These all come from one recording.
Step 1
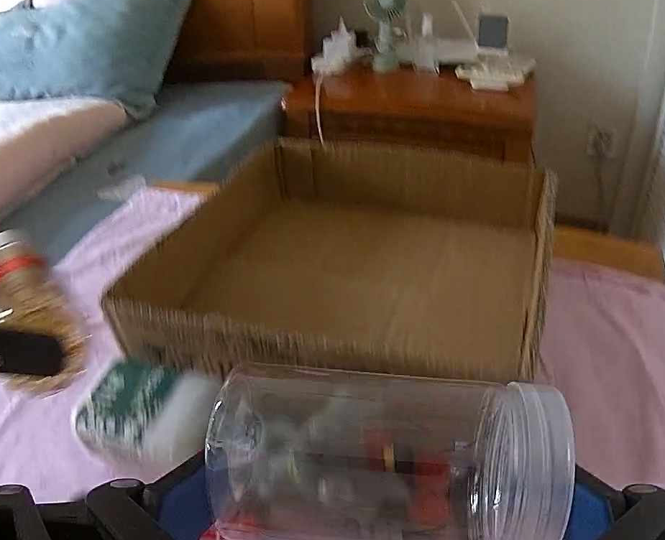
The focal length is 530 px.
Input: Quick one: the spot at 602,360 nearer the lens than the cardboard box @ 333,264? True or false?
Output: True
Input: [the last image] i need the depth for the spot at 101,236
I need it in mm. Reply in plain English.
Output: Around 526 mm.
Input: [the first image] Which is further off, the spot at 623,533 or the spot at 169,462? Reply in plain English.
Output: My answer is the spot at 169,462.
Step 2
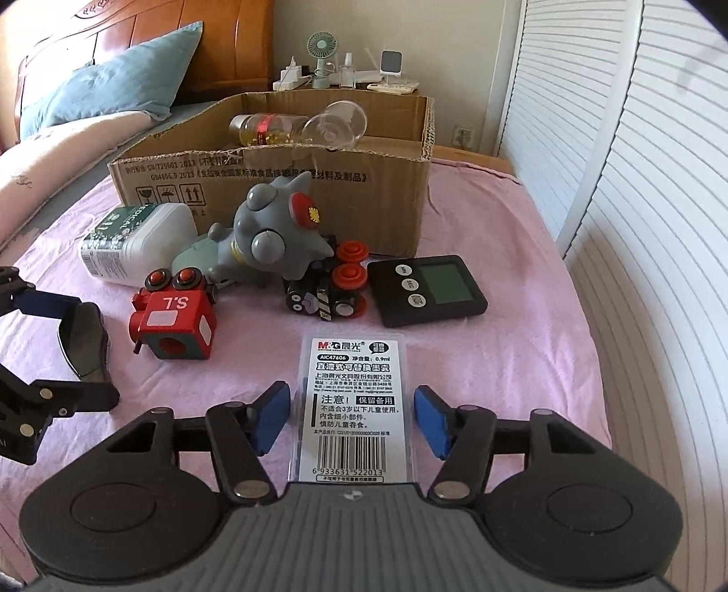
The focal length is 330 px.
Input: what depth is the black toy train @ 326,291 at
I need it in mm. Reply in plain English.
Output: Depth: 182 mm.
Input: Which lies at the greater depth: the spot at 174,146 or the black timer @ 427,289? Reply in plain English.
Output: My answer is the spot at 174,146.
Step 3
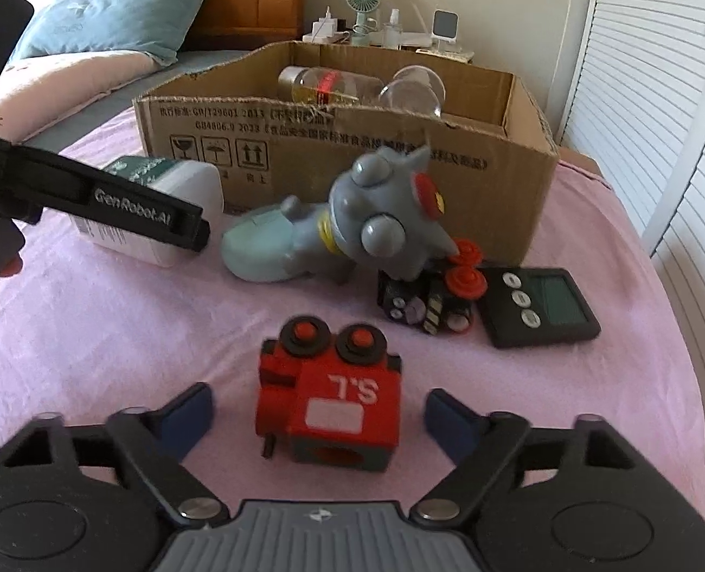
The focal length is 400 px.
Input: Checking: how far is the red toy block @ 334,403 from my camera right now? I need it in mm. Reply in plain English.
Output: Close to 124 mm.
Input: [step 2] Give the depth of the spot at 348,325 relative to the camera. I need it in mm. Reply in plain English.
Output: I'd say 197 mm.
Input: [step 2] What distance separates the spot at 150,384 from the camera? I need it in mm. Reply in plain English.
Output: Approximately 164 mm.
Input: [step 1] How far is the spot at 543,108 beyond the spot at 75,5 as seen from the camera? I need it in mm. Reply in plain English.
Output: It's 162 mm deeper.
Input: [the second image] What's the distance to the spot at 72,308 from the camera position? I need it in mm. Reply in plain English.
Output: Looks like 185 mm.
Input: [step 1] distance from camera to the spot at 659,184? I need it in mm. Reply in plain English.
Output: It's 1086 mm away.
